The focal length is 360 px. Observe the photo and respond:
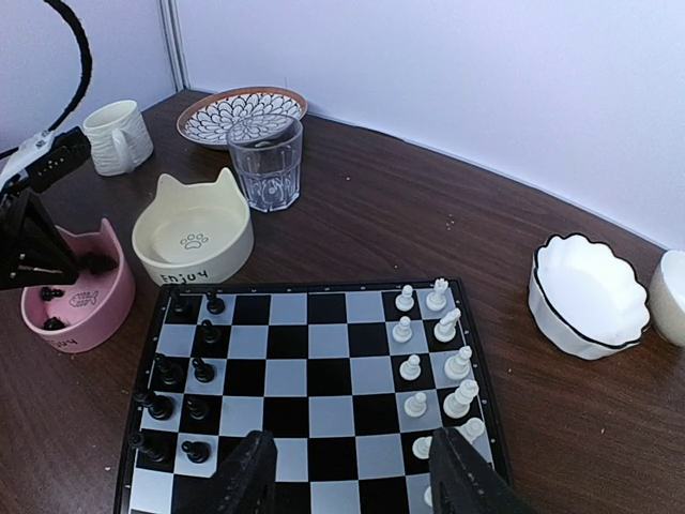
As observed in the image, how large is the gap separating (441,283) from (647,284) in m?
0.306

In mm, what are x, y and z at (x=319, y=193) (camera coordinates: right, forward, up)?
(-35, 438, 74)

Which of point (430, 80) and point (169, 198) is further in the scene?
point (430, 80)

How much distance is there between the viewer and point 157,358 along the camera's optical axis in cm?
25.8

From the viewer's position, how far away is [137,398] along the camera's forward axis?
22.1 centimetres

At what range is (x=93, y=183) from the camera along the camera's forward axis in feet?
1.495

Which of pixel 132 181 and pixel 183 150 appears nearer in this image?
pixel 132 181

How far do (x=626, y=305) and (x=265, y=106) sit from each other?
0.602m

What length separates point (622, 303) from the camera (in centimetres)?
30.9

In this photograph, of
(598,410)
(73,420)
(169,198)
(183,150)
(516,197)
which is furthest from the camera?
(183,150)

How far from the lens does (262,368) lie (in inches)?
10.34

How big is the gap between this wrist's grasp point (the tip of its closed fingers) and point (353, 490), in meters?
0.149

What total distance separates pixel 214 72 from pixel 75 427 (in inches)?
27.47

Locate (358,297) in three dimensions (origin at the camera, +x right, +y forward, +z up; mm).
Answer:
(9, 314, -37)

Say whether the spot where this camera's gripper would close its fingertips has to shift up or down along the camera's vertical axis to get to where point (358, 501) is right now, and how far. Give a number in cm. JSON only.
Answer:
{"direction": "down", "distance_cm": 10.5}

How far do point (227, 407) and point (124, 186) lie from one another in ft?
1.230

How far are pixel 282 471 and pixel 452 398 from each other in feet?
0.421

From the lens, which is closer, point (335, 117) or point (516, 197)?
point (516, 197)

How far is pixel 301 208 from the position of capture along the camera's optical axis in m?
0.417

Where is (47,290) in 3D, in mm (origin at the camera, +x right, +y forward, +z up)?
(-321, 295, -39)

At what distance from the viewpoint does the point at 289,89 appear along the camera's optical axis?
2.002 feet

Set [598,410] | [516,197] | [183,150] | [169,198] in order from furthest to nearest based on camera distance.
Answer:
[183,150] → [516,197] → [169,198] → [598,410]

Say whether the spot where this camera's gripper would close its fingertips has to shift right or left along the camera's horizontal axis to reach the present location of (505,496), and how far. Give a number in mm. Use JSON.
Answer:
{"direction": "right", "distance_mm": 30}

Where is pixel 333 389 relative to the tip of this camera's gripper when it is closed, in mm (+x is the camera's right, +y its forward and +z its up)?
(-12, 162, -44)

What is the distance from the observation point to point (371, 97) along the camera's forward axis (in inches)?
21.42

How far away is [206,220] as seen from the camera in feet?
1.264

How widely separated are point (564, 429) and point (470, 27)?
475 millimetres
